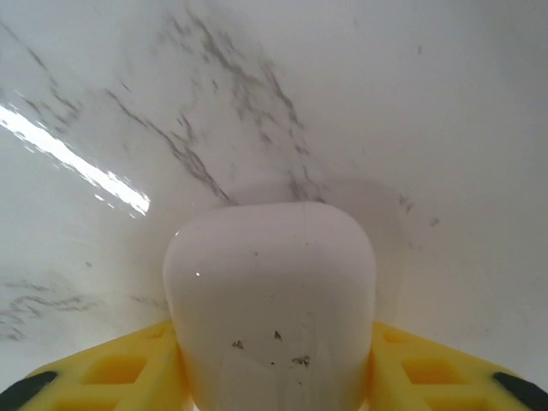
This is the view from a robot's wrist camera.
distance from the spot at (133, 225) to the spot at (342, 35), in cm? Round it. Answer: Somewhere around 6cm.
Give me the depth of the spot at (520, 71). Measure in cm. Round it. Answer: Close to 7cm.
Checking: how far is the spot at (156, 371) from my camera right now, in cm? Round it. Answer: Roughly 6cm from the viewpoint.
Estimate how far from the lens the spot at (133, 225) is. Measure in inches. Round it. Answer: The depth is 3in.
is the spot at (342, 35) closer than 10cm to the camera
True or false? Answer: True.
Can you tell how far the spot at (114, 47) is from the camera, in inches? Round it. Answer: Maybe 3in.
